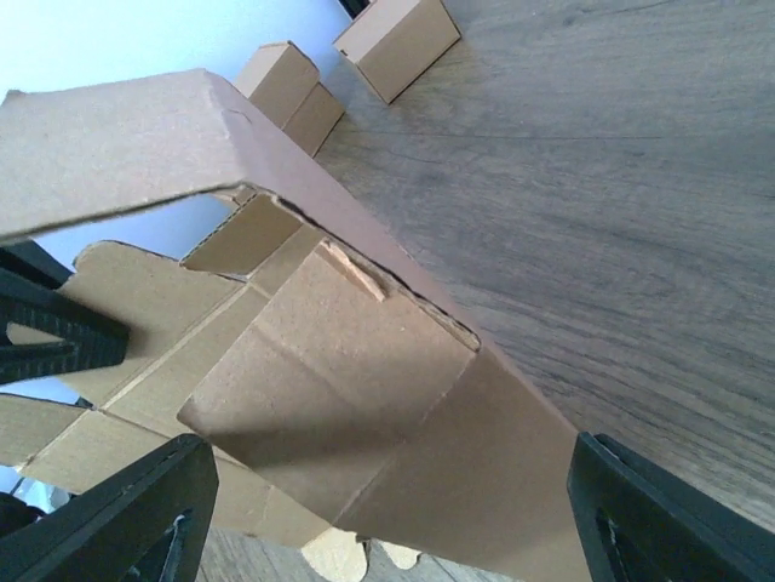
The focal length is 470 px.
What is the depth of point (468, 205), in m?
0.390
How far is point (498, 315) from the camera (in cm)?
32.0
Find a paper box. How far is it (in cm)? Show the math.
Position in the image: (279, 79)
Endpoints: (253, 55), (332, 129)
Span in pixels = √((332 − 253)² + (129 − 55)²) = 108 px
True span ≈ 13.0 cm
Distance = focal length × true span / span in pixels = 470 × 13.0 / 108 = 56.6 cm
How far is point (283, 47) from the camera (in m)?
0.542
